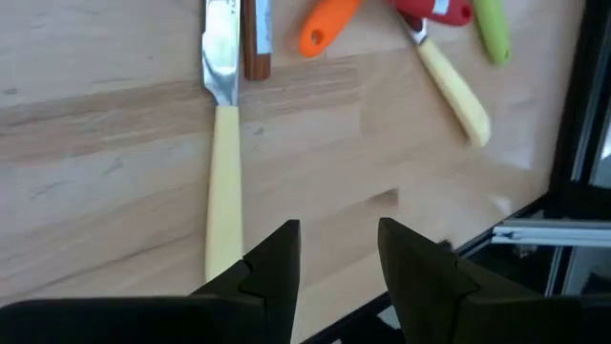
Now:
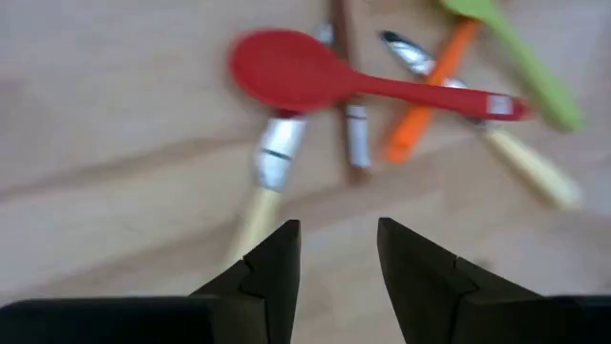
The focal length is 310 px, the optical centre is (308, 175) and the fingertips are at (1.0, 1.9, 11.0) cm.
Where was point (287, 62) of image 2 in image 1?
out of view
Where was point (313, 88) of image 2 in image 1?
out of view
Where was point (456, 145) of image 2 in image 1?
[382, 51]
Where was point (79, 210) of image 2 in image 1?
out of view
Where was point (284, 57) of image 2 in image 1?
out of view
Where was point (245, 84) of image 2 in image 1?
out of view
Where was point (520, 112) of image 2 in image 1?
[467, 17]
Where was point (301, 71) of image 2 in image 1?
out of view
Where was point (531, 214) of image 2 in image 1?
[445, 150]
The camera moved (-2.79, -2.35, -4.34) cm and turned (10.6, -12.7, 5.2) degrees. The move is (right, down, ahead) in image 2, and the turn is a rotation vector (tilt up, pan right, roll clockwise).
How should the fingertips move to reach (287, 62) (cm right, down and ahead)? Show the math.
In image 1: out of view, so can't triangulate
Depth by eye ≈ 15.7 cm
Right of the camera = (x − centre x) × depth ÷ focal length = (287 − 308) × 15.7 ÷ 310 = -1.1 cm
Down from the camera = (y − centre y) × depth ÷ focal length = (62 − 175) × 15.7 ÷ 310 = -5.7 cm
From the fingertips = (right, down, depth) − fingertips = (-1.1, -5.7, 15.7) − (1.0, 1.9, 11.0) = (-2.1, -7.6, 4.7) cm
Between the fingers? no
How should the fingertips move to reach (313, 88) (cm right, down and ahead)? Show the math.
In image 1: out of view, so can't triangulate
Depth by eye ≈ 16.3 cm
Right of the camera = (x − centre x) × depth ÷ focal length = (313 − 308) × 16.3 ÷ 310 = 0.3 cm
Down from the camera = (y − centre y) × depth ÷ focal length = (88 − 175) × 16.3 ÷ 310 = -4.6 cm
From the fingertips = (right, down, depth) − fingertips = (0.3, -4.6, 16.3) − (1.0, 1.9, 11.0) = (-0.7, -6.5, 5.3) cm
Between the fingers? no
